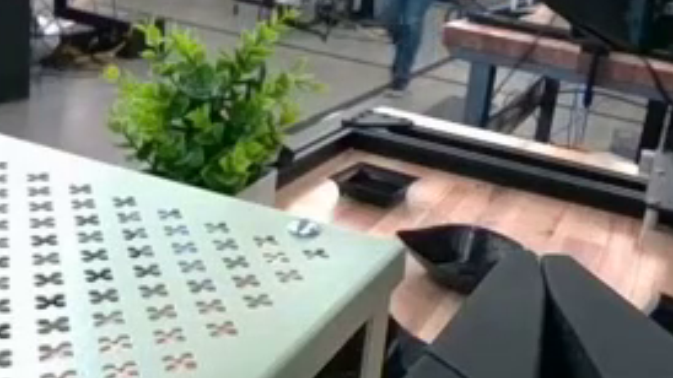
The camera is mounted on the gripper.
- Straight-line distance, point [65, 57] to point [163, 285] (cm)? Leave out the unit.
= 414.1
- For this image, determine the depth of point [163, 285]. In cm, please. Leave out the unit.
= 22.3
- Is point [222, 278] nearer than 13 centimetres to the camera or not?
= no
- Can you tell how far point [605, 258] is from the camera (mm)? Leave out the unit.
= 616
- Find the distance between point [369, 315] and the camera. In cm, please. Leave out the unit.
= 24.1
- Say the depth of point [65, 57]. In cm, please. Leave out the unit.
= 411.6
